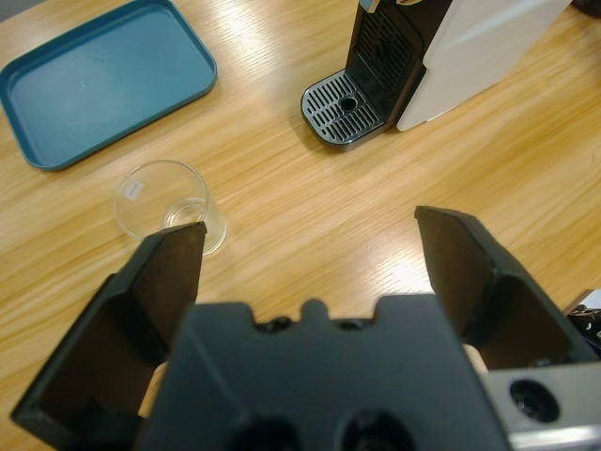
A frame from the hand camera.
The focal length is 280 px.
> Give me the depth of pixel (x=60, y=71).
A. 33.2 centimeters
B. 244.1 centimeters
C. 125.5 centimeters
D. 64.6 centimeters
A
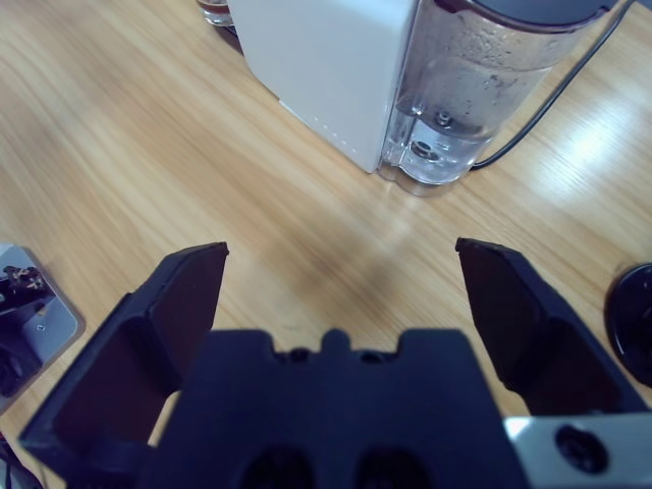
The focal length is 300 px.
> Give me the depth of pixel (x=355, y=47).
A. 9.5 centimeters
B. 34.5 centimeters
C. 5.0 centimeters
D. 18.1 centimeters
D
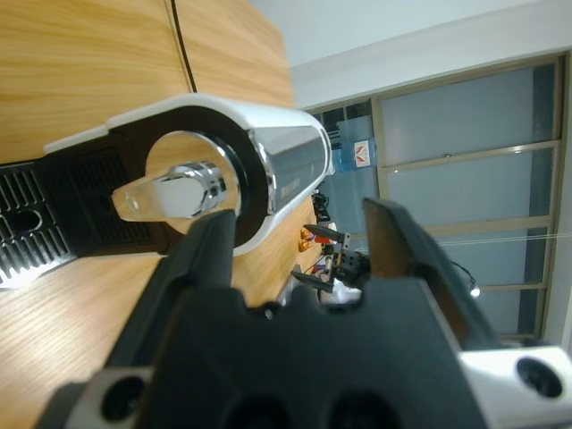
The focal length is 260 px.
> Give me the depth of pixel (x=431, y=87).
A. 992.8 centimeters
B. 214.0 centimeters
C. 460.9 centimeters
B
